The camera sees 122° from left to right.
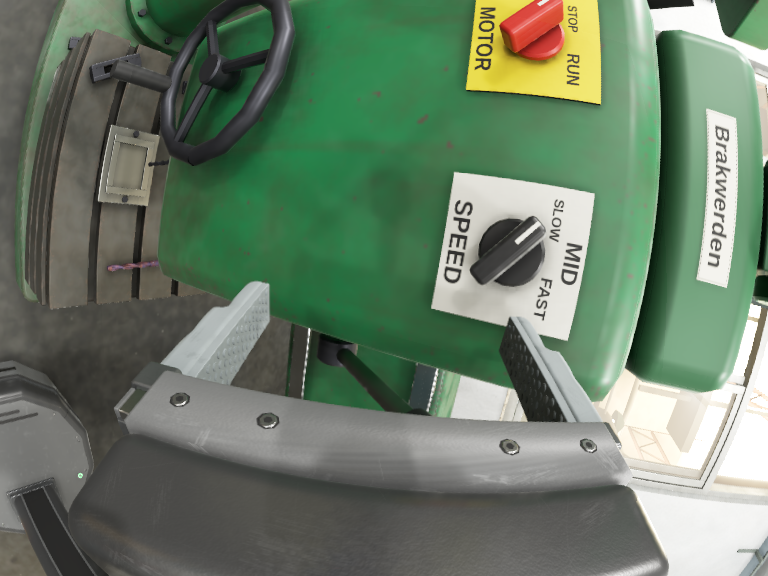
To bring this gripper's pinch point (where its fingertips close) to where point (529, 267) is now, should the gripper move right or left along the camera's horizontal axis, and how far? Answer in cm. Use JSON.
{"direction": "right", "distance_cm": 7.7}

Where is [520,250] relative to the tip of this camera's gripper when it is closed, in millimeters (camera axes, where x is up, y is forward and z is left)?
(32, 1, -64)

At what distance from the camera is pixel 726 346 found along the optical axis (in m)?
0.161

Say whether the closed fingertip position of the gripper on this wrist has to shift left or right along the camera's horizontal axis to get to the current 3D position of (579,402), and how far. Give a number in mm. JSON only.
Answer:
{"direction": "right", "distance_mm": 62}

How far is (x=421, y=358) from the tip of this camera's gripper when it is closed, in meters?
0.080

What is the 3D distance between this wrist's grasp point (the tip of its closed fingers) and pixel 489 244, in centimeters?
7.4

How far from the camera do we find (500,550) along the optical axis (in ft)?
0.146

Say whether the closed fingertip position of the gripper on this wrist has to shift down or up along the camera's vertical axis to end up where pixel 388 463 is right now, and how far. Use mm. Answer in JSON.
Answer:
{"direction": "down", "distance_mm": 18}

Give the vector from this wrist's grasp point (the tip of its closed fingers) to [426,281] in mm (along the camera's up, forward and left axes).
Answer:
(18, 58, -24)

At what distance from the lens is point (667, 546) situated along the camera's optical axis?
1.342 m

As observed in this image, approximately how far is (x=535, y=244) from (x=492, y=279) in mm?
29

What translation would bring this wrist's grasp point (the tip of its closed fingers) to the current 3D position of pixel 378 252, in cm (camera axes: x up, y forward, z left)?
(3.7, 7.0, 0.5)

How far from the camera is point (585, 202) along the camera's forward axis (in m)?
0.175

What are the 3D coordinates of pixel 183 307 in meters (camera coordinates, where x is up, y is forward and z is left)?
(-0.082, 1.356, 0.846)

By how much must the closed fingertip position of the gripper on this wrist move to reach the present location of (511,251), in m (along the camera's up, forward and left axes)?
(0.032, 0.002, -0.060)

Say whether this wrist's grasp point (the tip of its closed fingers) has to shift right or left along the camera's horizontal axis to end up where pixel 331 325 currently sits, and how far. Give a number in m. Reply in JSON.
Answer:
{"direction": "left", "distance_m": 0.040}

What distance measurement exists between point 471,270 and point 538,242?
0.039 metres

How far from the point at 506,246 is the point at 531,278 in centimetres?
3.1

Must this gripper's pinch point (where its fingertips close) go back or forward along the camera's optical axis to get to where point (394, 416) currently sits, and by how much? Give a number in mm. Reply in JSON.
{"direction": "back", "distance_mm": 90}

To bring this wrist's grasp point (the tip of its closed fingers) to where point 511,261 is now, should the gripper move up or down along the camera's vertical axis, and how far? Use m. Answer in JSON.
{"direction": "up", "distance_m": 0.027}
